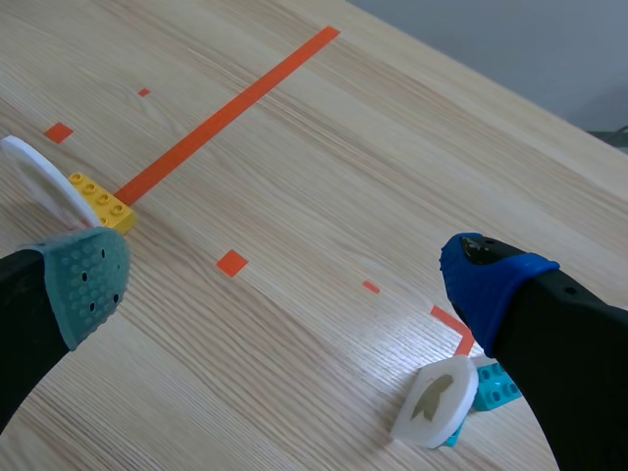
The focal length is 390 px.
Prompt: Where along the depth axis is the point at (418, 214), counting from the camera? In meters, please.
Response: I'd estimate 0.371 meters.

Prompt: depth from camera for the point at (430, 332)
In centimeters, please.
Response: 32.0 centimeters from the camera.

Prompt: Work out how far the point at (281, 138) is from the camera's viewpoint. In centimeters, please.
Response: The depth is 39.1 centimeters.

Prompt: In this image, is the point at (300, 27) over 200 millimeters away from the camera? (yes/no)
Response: yes

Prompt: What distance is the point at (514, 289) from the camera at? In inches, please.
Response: Close to 3.4 inches.

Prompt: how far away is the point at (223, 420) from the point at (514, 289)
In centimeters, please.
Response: My estimate is 24.7 centimeters.

